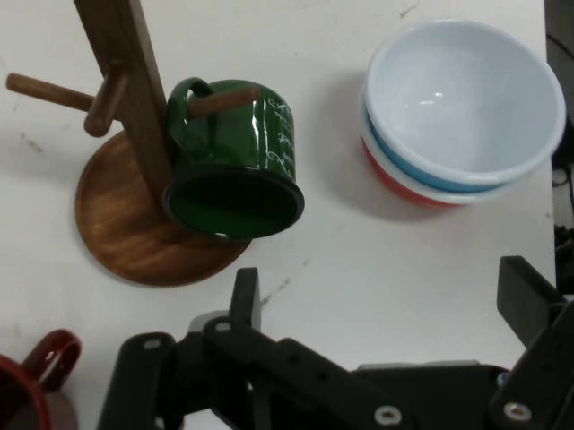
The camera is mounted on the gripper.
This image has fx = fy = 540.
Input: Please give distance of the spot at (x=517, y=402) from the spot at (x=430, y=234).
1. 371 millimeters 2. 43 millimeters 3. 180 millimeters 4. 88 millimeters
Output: 1
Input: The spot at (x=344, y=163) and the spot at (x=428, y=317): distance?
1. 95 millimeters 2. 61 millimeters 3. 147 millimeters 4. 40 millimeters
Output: 3
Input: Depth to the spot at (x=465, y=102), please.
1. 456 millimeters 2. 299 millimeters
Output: 1
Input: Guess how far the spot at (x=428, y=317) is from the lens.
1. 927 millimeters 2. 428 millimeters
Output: 2
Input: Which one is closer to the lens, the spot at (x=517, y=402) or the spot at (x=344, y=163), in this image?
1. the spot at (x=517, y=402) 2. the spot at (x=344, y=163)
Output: 1
